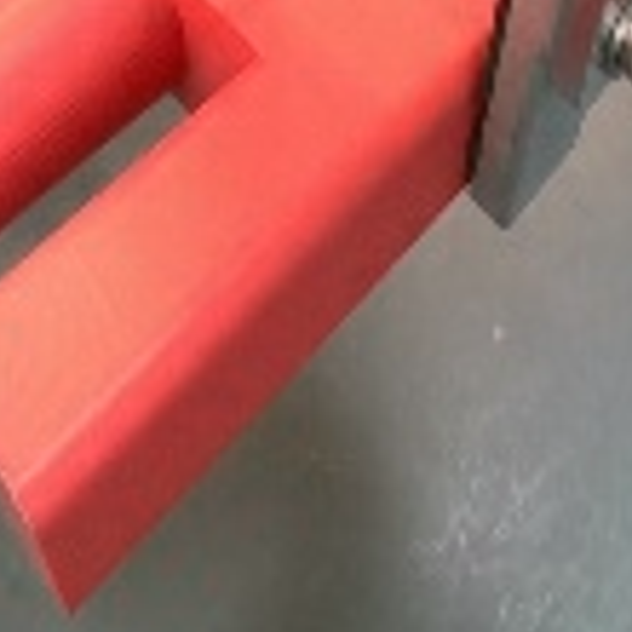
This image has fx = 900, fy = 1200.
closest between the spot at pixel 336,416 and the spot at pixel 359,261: spot at pixel 359,261
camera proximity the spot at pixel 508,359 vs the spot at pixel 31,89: spot at pixel 31,89
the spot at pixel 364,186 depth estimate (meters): 0.12
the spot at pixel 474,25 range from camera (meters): 0.13
